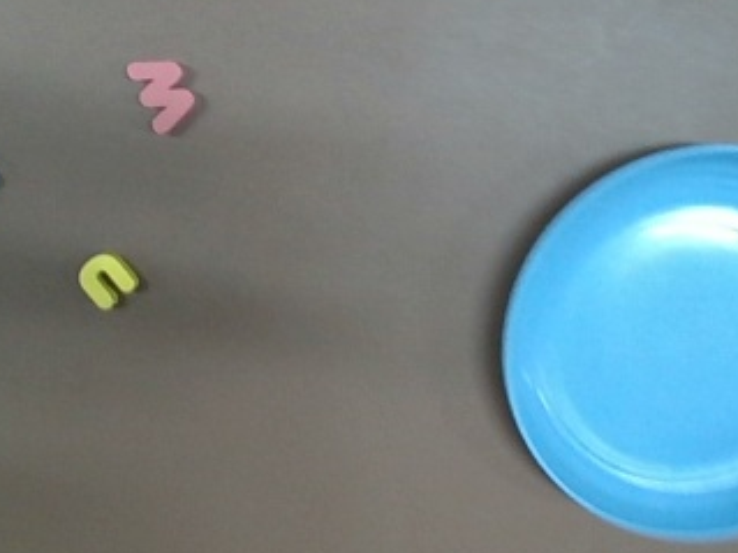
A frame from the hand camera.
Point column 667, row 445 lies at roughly 455mm from the camera.
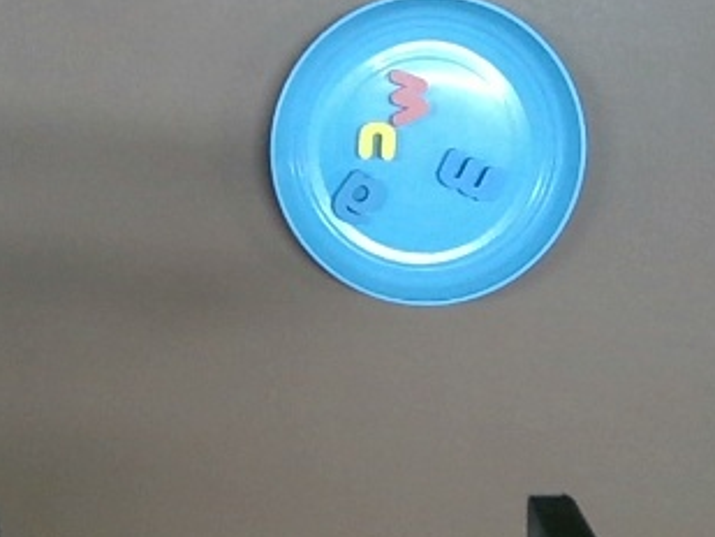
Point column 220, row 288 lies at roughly 599mm from the camera.
